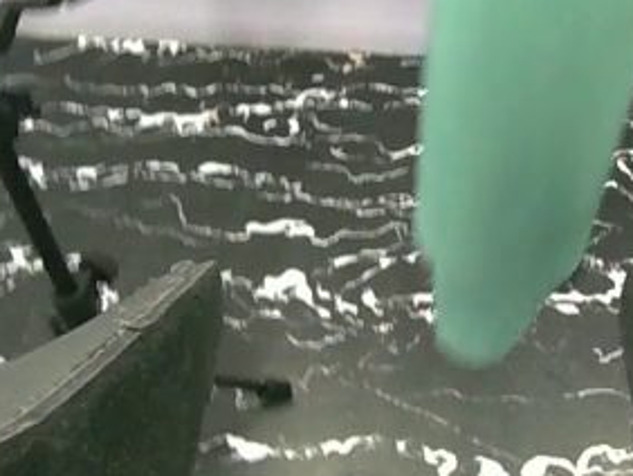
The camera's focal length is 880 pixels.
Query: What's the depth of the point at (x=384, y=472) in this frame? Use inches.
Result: About 22.5 inches
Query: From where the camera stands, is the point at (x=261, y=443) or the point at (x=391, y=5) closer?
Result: The point at (x=261, y=443)
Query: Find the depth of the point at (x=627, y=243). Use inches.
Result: About 26.2 inches
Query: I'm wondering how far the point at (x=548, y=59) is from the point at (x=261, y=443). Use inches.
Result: About 19.9 inches
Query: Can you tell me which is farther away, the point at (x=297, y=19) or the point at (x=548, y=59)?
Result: The point at (x=297, y=19)
